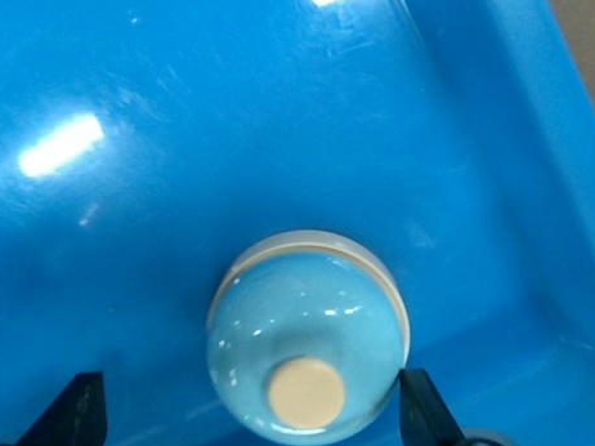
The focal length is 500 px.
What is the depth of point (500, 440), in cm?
15.3
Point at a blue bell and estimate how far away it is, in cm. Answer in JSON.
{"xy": [307, 338], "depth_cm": 13.4}
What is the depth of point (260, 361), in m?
0.137
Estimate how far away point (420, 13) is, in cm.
14.3
